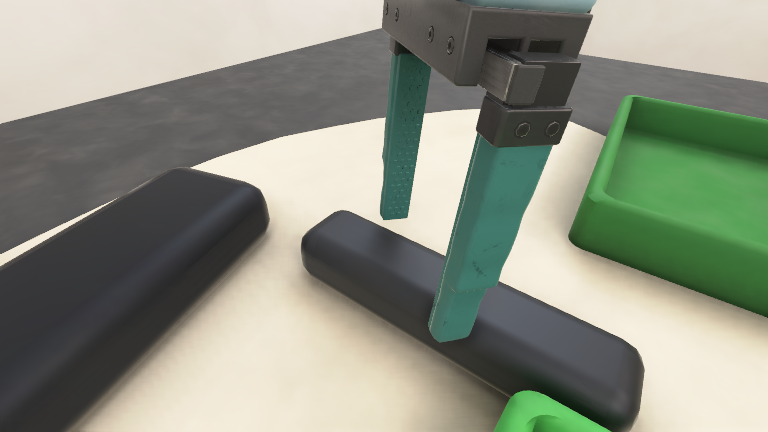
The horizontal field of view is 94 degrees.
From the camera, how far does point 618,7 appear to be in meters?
1.46

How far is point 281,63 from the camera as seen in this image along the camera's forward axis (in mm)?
680

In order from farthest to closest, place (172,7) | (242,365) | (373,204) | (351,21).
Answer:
(351,21) > (172,7) > (373,204) > (242,365)

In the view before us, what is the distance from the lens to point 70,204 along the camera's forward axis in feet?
1.02

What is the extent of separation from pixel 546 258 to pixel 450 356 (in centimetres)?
12.2

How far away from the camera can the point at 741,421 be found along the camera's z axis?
0.18 metres

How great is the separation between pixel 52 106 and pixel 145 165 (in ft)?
2.01

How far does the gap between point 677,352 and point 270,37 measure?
1237 millimetres

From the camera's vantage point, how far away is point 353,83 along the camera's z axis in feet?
1.96

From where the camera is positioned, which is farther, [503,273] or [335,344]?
[503,273]

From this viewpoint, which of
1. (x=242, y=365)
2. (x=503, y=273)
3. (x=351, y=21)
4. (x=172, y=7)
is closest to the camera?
(x=242, y=365)

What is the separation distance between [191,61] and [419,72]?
994 mm

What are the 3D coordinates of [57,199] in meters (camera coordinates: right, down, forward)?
(-0.287, -0.015, 0.315)

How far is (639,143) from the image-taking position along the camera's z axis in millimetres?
426

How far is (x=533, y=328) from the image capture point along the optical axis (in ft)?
0.57

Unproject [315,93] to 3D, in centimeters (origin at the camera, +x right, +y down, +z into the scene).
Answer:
(-10.6, -18.9, 55.3)

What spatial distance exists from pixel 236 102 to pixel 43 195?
25.8 cm

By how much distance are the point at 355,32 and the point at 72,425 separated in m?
1.54

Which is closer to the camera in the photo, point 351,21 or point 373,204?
point 373,204

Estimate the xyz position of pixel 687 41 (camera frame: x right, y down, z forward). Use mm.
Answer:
(1182, -680, 1396)

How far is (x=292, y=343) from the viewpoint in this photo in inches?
8.03

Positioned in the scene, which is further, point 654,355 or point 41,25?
point 41,25

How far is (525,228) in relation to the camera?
0.964 ft
